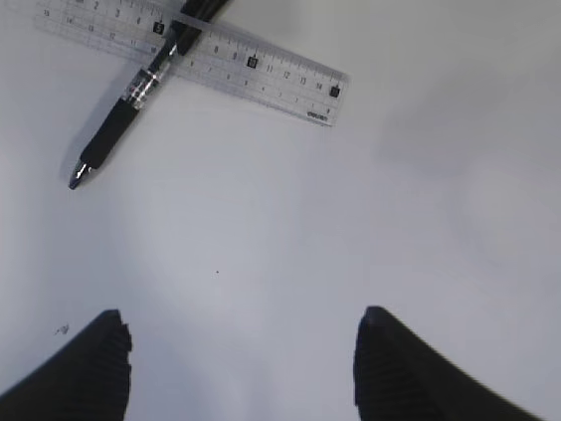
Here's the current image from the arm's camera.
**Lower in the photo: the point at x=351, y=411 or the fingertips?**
The point at x=351, y=411 is lower in the photo.

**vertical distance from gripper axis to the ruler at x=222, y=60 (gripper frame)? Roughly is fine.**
Shift 4 centimetres up to line up.

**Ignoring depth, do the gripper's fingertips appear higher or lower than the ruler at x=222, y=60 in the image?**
The gripper's fingertips are lower in the image.

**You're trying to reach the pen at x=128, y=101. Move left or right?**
Confirmed: left.

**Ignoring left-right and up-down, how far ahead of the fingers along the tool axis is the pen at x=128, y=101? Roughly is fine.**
Still 15 centimetres.

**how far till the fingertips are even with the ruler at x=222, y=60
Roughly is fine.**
17 centimetres forward.

